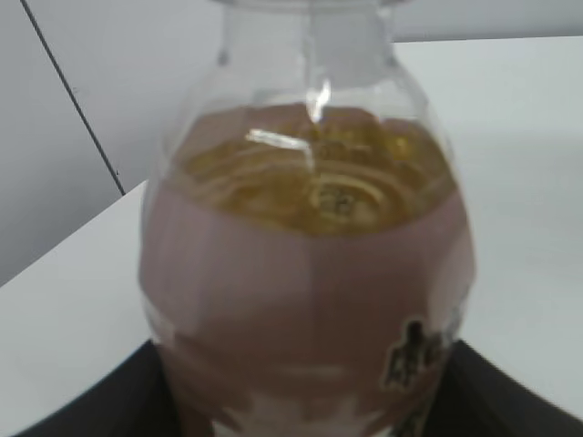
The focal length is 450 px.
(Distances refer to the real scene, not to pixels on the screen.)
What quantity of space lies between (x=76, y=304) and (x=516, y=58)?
0.522m

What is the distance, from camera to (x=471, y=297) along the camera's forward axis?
10.51 inches

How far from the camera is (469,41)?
59.9cm

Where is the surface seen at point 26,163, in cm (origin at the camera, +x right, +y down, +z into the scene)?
(-26.9, -4.1, 46.1)

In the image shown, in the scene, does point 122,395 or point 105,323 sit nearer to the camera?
point 122,395

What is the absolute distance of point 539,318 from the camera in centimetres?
24.7

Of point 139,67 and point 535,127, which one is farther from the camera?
point 139,67

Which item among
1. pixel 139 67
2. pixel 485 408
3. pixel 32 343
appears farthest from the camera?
pixel 139 67

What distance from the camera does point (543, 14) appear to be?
557 mm

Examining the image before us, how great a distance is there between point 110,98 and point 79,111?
0.037 meters

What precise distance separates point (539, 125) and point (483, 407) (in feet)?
1.301

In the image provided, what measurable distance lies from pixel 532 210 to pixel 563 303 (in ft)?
0.278

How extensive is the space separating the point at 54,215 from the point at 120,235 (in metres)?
0.143

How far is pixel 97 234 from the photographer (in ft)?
1.338

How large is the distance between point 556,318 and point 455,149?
190mm

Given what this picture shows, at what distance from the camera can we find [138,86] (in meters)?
0.539

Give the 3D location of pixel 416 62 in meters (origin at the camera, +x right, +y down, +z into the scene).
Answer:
(0.160, -0.181, 0.577)

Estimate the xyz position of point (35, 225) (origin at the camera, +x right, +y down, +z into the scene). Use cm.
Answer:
(-27.0, 2.3, 47.8)

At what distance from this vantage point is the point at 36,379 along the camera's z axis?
0.282 m

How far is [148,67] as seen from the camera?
1.783 ft

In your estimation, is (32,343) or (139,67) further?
(139,67)

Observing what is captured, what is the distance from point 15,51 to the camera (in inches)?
17.02

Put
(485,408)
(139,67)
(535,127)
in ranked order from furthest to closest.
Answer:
(139,67) > (535,127) > (485,408)
